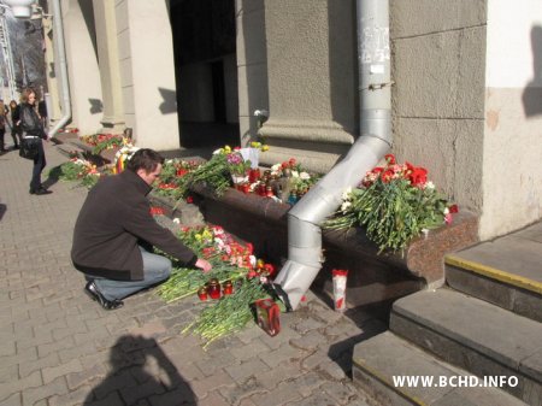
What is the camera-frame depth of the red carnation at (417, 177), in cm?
354.5
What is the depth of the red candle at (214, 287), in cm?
399.2
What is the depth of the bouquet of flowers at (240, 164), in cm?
508.6
